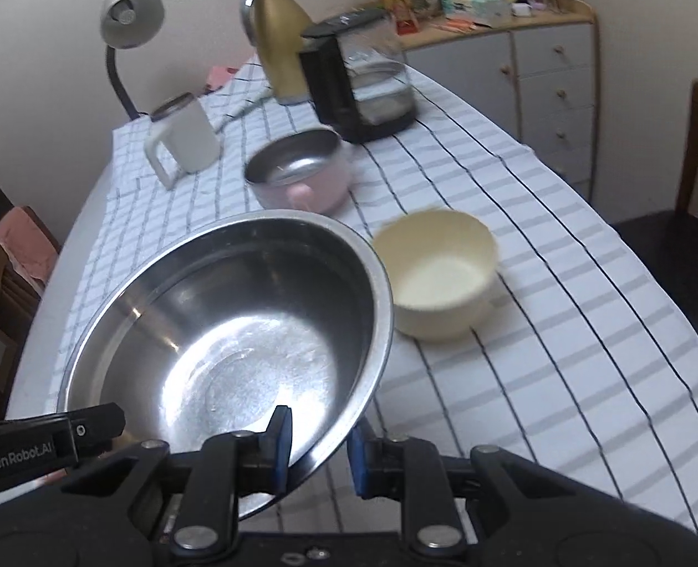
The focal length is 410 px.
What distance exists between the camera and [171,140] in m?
0.639

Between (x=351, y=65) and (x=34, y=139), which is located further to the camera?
(x=34, y=139)

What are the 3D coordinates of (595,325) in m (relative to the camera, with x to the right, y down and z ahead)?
(0.207, 0.030, 0.299)

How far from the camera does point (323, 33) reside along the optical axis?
476 millimetres

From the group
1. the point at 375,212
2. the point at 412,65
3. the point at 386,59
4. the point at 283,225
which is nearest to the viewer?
the point at 283,225

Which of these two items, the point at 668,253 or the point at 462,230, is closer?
the point at 462,230

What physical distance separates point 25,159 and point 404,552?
1.493 m

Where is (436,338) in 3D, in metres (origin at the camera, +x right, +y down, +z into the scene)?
(0.070, 0.043, 0.323)

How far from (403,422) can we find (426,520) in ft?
0.811

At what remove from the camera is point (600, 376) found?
0.270 meters

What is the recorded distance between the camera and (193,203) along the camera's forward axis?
61.9 centimetres

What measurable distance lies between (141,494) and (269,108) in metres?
0.865

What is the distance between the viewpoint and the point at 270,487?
8.8 cm

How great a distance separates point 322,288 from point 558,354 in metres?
0.210

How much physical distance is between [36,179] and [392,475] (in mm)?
1483

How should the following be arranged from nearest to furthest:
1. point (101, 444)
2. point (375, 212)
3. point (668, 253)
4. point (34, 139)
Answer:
1. point (101, 444)
2. point (375, 212)
3. point (668, 253)
4. point (34, 139)

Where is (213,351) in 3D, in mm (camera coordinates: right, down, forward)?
(-73, 36, 212)

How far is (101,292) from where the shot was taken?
53.4cm

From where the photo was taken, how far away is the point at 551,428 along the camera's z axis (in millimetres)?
258

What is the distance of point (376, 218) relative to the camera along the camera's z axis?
0.460m

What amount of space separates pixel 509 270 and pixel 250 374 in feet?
0.867

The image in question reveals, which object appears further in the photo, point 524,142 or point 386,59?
point 524,142

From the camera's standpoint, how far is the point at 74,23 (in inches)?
31.41
